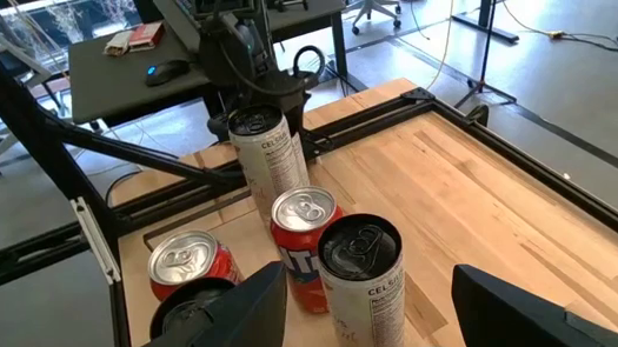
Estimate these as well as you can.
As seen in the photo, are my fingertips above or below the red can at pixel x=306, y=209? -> Below
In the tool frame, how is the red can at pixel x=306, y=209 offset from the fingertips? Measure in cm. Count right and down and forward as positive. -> -4.2, 5.6, 20.6
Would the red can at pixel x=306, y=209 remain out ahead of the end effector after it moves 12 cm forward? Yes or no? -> Yes
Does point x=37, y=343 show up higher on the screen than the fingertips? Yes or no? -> No
